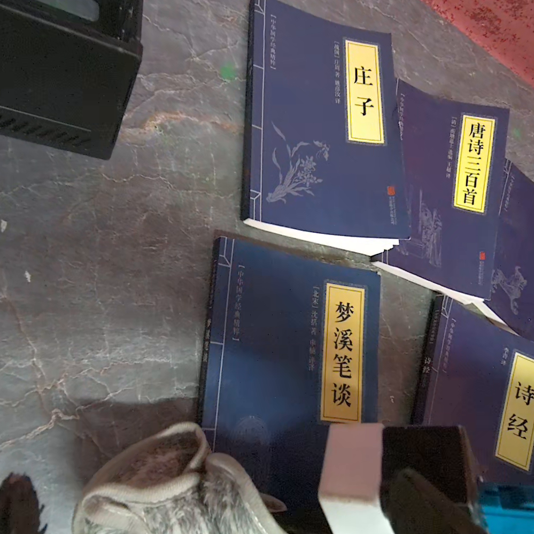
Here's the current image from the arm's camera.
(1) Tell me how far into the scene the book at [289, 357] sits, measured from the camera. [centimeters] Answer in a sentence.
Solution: The distance from the camera to the book at [289, 357] is 25.4 cm.
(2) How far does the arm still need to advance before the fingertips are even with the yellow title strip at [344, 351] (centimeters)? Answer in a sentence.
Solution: Along the tool axis, the yellow title strip at [344, 351] sits beyond the tool tip by 16.1 cm.
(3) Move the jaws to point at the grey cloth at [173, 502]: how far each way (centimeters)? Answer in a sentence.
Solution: Depth aside, aligning with the grey cloth at [173, 502] needs a move of 2.0 cm left and 7.6 cm down.
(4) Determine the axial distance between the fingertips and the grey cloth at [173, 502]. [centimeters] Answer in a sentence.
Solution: Ignoring sideways offset, the grey cloth at [173, 502] is ahead of the fingertips along the tool axis by 4.8 cm.
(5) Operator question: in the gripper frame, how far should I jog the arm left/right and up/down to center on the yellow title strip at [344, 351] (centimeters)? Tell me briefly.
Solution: Move the gripper 9.8 cm right and 7.7 cm down.
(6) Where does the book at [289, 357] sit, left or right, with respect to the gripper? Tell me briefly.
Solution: The book at [289, 357] lies to the gripper's right.
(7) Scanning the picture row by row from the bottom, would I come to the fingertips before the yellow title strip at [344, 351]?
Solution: Yes.
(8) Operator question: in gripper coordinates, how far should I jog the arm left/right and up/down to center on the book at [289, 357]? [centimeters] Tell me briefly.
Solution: Move the gripper 5.3 cm right and 6.8 cm down.
